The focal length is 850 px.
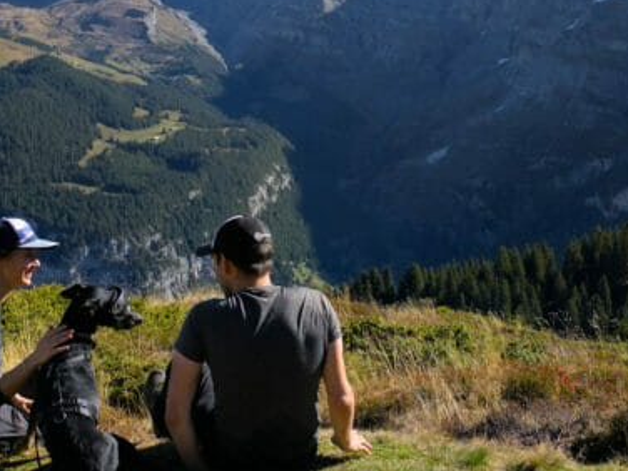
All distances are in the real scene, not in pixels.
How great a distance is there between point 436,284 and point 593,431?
49066 millimetres

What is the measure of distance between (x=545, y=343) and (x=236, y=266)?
35.6 feet

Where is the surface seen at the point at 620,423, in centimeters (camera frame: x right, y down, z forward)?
(305, 186, 841)

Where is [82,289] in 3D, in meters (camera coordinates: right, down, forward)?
(-1.92, 0.43, 7.90)

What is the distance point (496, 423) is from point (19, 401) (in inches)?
183

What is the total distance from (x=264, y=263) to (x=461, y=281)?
53.8 m

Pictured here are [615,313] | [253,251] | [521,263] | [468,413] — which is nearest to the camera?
[253,251]

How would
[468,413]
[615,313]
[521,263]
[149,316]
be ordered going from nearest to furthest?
[468,413], [149,316], [615,313], [521,263]

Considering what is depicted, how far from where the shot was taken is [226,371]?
721 cm

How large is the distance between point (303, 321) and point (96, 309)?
1.82 meters

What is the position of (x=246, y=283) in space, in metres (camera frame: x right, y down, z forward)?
(-0.50, 0.36, 7.16)

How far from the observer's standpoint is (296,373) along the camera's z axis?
7227 mm

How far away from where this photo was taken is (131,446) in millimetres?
7950

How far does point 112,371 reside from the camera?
12.2 metres

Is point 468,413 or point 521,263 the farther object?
point 521,263

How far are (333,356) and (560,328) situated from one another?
79.6 feet

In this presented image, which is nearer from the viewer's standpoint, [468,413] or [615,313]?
[468,413]

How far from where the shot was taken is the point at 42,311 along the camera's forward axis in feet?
51.2

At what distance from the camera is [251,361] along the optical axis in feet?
23.5

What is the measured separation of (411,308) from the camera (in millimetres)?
24642

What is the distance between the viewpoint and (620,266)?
6344 cm

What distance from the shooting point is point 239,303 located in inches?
277
